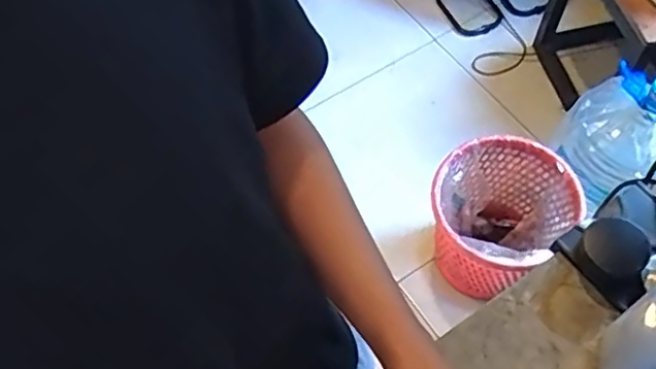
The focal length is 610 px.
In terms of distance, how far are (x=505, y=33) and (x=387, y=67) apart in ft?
1.300

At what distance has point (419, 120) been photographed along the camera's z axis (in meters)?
1.858

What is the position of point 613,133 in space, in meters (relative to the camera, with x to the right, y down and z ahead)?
(0.624, -0.112, 1.336)

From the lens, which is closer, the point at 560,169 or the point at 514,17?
the point at 560,169

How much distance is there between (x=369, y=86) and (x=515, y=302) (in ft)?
4.524

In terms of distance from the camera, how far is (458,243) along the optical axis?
1.317 m

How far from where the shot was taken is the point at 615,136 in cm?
133.5

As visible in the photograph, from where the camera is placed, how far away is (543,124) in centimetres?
178.9

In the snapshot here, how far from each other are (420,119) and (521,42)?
41.9 centimetres

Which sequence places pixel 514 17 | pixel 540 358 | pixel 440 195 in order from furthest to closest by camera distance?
1. pixel 514 17
2. pixel 440 195
3. pixel 540 358

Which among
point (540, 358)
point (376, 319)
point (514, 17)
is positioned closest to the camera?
point (376, 319)

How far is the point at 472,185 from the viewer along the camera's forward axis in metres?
1.512

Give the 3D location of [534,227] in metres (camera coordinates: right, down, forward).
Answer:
(0.490, 0.101, 1.447)

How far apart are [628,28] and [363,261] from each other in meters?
1.271

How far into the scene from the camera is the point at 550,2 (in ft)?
6.220

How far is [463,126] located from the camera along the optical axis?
1.825 metres

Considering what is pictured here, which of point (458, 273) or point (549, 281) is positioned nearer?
point (549, 281)

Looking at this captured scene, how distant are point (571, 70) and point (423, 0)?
53.2 centimetres

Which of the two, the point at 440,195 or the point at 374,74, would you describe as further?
the point at 374,74

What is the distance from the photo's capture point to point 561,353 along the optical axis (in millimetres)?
593

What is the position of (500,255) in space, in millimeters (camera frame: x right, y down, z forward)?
(364, 149, 1287)

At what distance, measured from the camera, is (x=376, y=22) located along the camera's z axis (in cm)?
201.0

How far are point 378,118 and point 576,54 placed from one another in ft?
2.102
